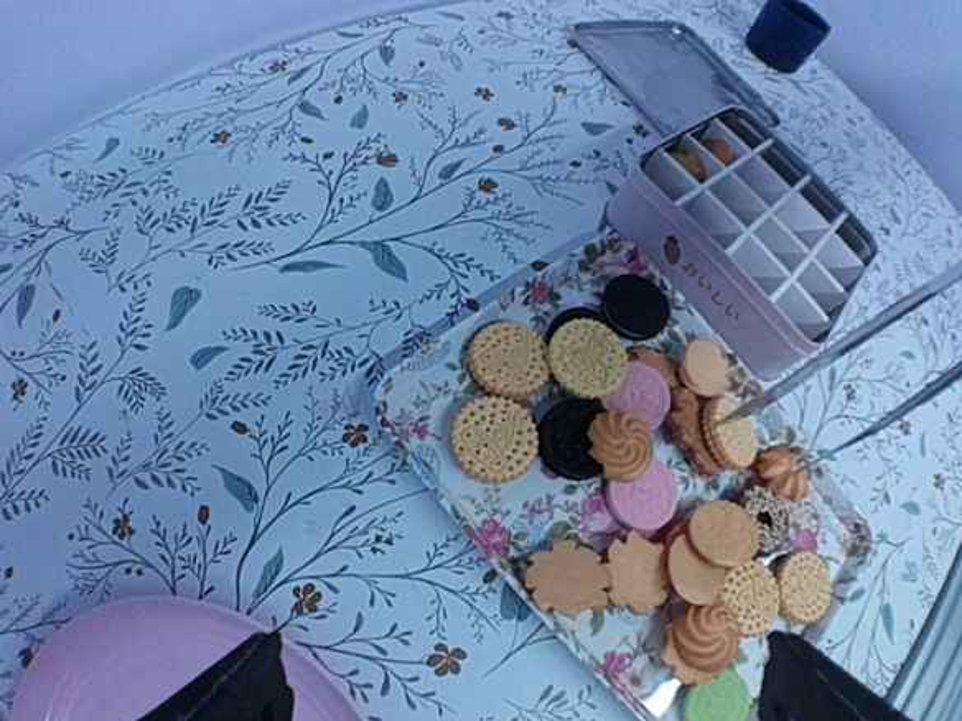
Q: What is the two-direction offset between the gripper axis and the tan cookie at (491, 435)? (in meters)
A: 0.017 m left / 0.062 m down
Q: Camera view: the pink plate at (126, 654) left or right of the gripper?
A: Left
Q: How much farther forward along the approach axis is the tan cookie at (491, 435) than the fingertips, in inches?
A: 7.6 in
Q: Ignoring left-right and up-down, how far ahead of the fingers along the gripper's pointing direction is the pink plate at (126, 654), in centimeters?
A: 6.3 cm
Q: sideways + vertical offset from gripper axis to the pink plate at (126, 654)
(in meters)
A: 0.189 m left / 0.114 m down
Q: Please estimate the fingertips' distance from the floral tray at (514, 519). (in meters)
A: 0.199 m
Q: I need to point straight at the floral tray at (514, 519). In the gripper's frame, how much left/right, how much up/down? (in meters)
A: 0.005 m left / 0.101 m down
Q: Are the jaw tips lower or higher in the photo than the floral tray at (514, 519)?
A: Lower
